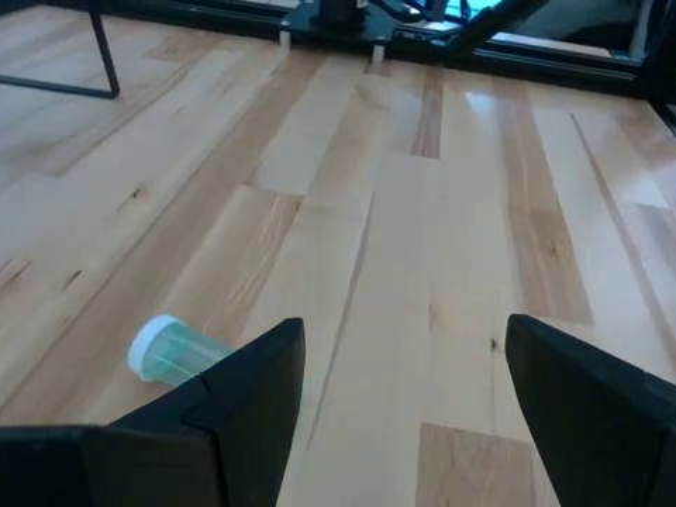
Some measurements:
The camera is 17.5 cm above the tabletop.
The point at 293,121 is 0.0 cm above the tabletop.
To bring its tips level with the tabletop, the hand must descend 9.0 cm.
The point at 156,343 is 2.4 cm above the tabletop.
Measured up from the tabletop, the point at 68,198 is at 0.0 cm.
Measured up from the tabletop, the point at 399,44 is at 1.8 cm.
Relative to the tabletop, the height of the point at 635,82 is 1.7 cm.
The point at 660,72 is 3.3 cm above the tabletop.
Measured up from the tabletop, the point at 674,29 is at 7.4 cm.
